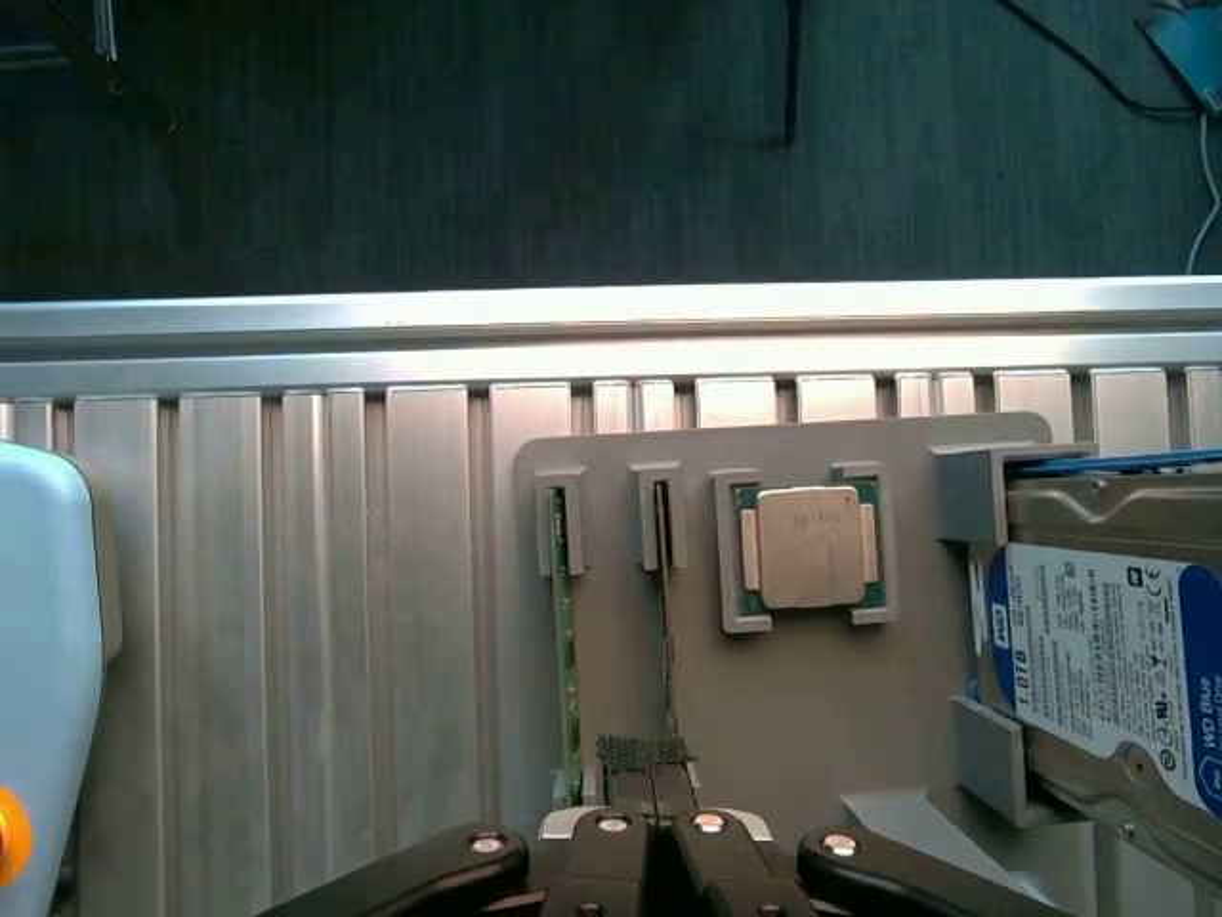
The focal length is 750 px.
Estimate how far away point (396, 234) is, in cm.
113.8
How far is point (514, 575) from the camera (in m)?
0.286
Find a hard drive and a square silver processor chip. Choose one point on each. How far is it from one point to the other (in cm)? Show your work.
Hard drive: at (1100, 654), depth ≈ 21.0 cm
Square silver processor chip: at (812, 564), depth ≈ 27.1 cm
Offset in the image plane ≈ 6.8 cm
Depth offset = 27.1 − 21.0 = 6.1 cm
Total distance = √(offset in the image plane² + depth offset²) = √(6.8² + 6.1²) = 9.1 cm
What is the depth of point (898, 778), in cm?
28.4
